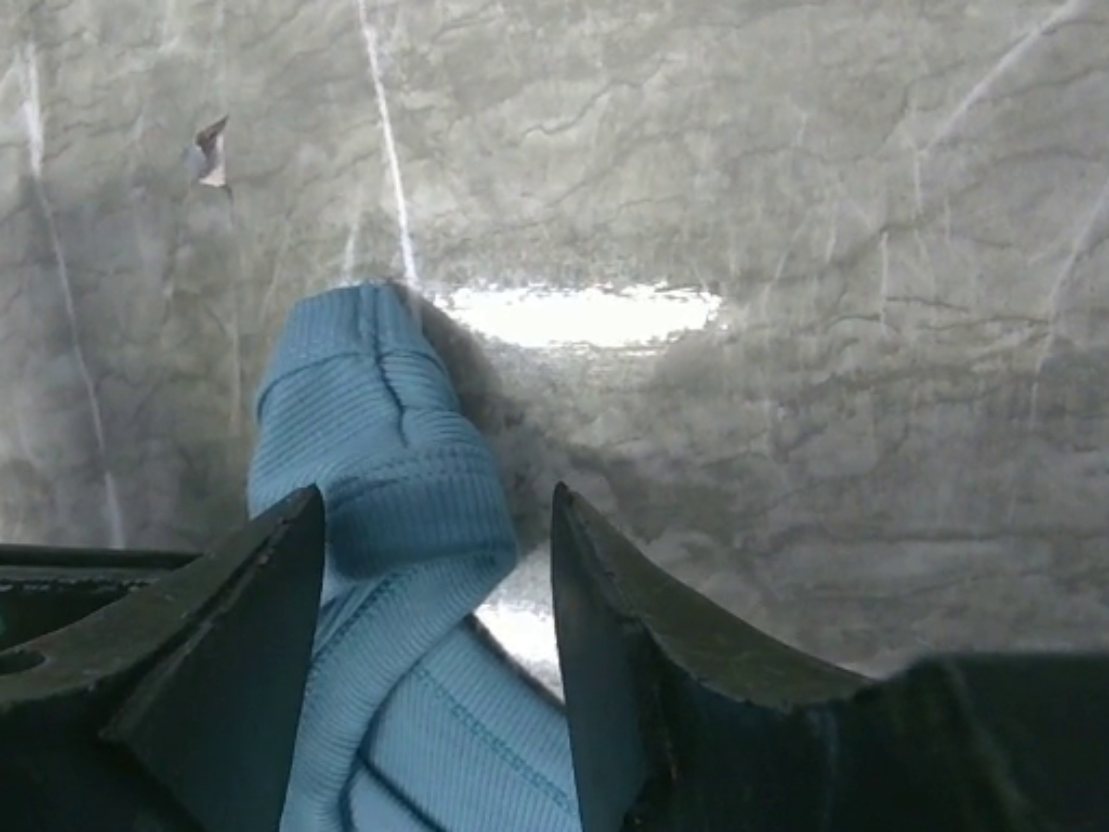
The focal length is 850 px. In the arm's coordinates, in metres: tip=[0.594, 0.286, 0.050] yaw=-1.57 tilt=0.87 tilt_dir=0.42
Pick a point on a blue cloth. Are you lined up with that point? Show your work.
Blue cloth: at (429, 815)
Going straight down, the gripper lands at: (436, 509)
Gap right in the picture ≈ -0.015 m
Gap up in the picture ≈ -0.075 m
Picture right, in the arm's axes = (cos(yaw), sin(yaw)) = (cos(-1.57), sin(-1.57)) = (0.001, -1.000)
Picture up, in the arm's axes = (-sin(yaw), cos(yaw)) = (1.000, 0.001)
Move = gap right × picture right + gap up × picture up = -0.015 × (0.001, -1.000) + (-0.075) × (1.000, 0.001) = (-0.075, 0.015) m
Goal = tip + move = (0.594, 0.286) + (-0.075, 0.015) = (0.519, 0.301) m
Length of the move = √((-0.075)² + 0.015²) = 0.076 m
Lined up (within 0.02 m)? 0.076 ≥ 0.02, so no
